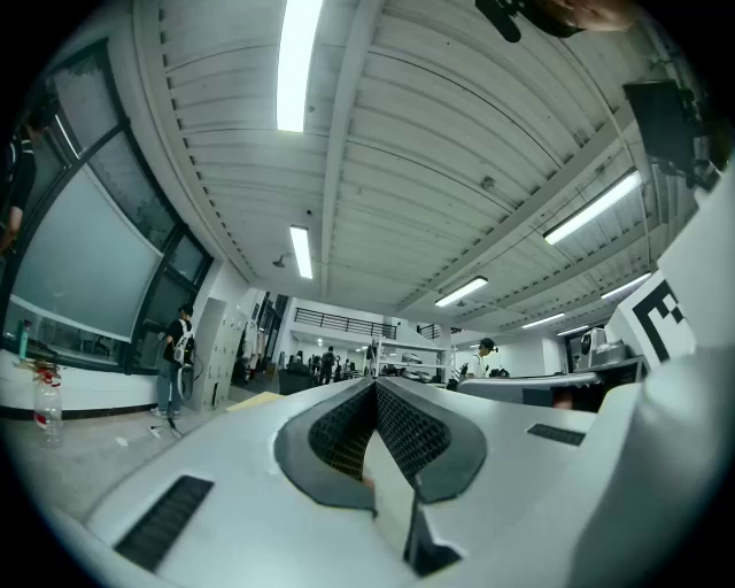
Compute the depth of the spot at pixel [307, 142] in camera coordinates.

114.4 centimetres

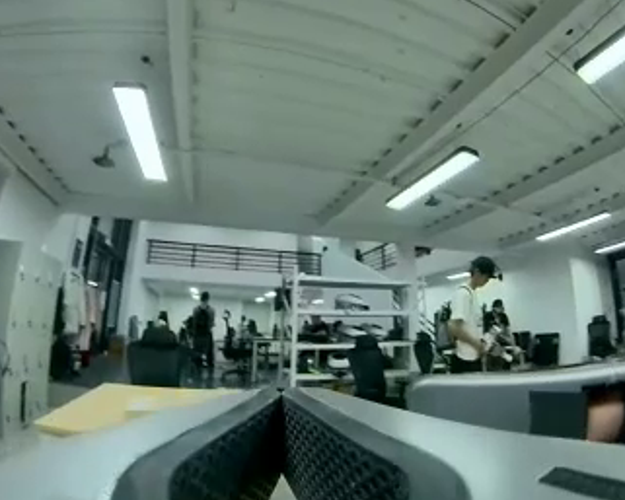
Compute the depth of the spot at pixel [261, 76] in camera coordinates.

177.1 centimetres

